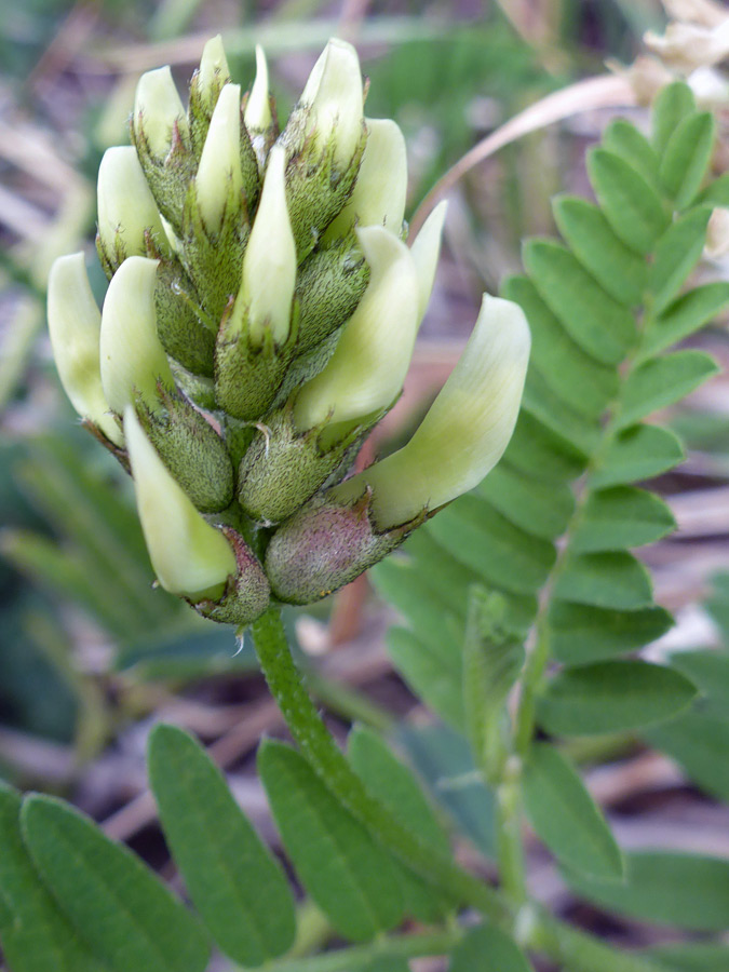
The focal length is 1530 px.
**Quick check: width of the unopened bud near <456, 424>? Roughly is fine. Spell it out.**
five millimetres

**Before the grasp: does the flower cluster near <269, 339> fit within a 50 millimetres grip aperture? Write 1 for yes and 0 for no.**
1

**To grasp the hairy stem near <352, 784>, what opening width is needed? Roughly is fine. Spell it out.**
two millimetres

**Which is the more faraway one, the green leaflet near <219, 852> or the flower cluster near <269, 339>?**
the green leaflet

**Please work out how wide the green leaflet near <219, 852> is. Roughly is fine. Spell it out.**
six millimetres

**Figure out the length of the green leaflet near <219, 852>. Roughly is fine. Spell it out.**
eighteen millimetres

